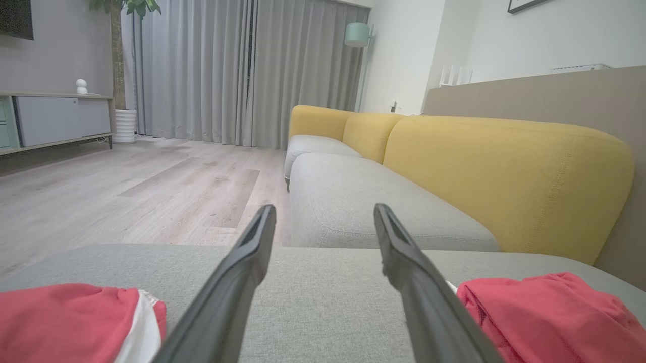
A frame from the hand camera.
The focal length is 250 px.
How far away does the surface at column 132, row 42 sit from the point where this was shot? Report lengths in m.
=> 2.916 m
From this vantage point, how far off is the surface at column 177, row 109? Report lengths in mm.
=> 3223 mm
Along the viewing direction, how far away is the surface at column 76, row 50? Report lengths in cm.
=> 212.6 cm
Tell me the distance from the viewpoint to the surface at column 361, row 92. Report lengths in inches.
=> 128.8 in
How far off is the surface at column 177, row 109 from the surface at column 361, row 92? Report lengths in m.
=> 2.443 m
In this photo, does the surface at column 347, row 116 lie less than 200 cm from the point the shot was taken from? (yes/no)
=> No
